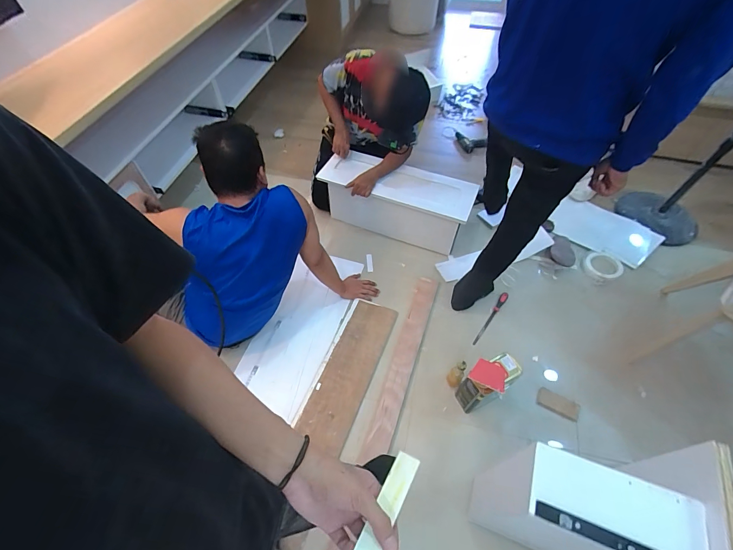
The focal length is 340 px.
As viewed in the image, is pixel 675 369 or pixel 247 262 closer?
pixel 247 262

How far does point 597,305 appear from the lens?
5.004 feet

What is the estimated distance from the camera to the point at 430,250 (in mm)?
1740

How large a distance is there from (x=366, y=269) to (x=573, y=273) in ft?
3.18

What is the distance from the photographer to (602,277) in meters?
1.58

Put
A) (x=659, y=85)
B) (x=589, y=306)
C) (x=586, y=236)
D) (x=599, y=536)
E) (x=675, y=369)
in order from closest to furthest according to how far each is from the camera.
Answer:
1. (x=599, y=536)
2. (x=659, y=85)
3. (x=675, y=369)
4. (x=589, y=306)
5. (x=586, y=236)

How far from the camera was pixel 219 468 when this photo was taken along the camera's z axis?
345 mm

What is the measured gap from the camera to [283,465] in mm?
357

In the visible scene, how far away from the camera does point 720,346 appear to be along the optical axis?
1.23 m

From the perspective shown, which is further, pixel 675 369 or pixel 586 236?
pixel 586 236

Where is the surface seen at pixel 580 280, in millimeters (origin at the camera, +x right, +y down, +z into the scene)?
(992, 26, 1596)

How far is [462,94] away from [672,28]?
1.94m

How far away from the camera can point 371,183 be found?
1.57 meters

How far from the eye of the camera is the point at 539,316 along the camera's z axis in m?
1.51

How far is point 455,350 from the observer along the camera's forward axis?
141.8 cm

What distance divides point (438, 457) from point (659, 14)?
1334 mm

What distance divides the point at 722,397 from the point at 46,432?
177.2 cm

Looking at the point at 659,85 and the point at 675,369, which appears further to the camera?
the point at 675,369

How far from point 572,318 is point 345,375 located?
1.01 metres

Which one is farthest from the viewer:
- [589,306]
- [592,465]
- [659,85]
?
[589,306]

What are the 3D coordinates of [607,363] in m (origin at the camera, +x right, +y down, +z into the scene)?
(0.963, 0.354, 1.379)

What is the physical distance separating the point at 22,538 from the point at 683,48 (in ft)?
3.44

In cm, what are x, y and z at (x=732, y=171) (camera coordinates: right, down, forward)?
(185.8, -52.8, 175.3)
